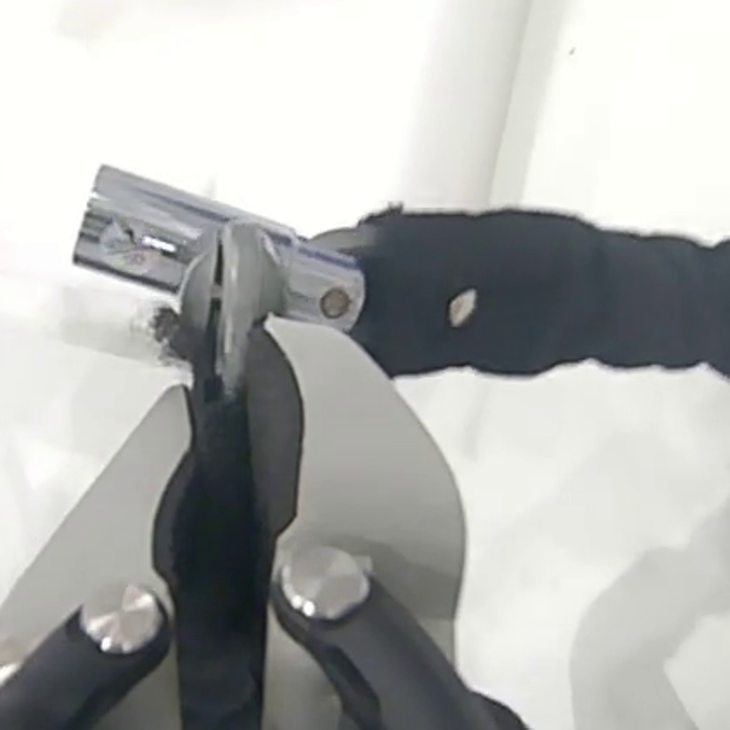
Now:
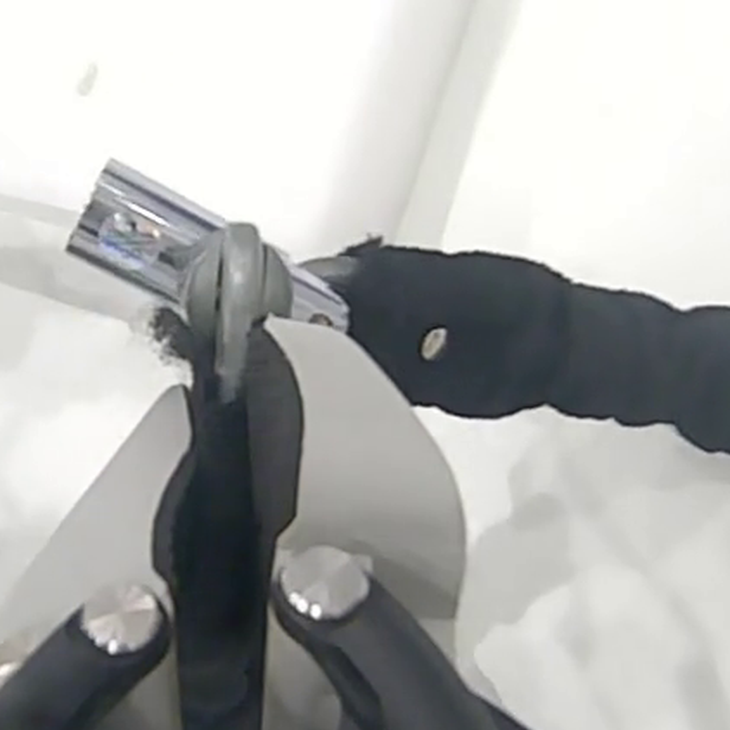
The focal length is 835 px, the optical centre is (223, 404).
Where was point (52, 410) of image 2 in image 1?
hidden
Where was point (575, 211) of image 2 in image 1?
hidden
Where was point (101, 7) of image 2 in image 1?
[216, 133]
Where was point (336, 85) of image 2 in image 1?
[384, 177]
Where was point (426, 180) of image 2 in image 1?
hidden
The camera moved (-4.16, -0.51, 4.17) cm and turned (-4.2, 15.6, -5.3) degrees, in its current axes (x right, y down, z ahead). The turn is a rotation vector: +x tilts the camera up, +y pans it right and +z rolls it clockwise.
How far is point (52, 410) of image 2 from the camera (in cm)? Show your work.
Match in image 1: hidden, so can't triangulate
Depth by eye ~ 30.3 cm
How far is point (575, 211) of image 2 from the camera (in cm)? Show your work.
Match in image 1: hidden, so can't triangulate
Depth by eye ~ 22.4 cm
